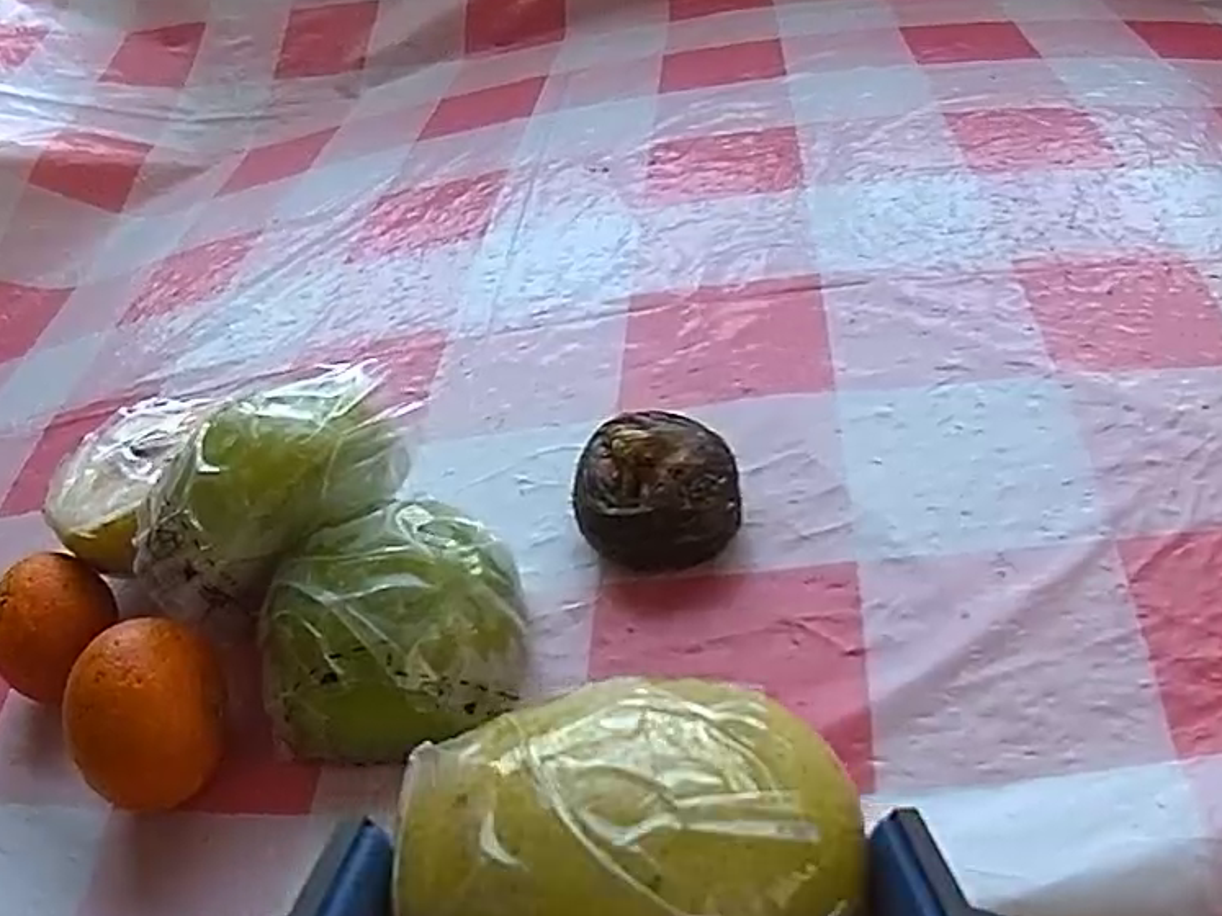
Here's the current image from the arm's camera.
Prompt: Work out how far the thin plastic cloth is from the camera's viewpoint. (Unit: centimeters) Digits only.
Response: 35.5

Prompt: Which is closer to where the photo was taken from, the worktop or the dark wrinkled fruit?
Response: dark wrinkled fruit

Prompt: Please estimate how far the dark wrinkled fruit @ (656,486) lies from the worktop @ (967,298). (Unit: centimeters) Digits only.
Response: 11.8

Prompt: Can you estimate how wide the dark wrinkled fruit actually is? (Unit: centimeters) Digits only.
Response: 3.7

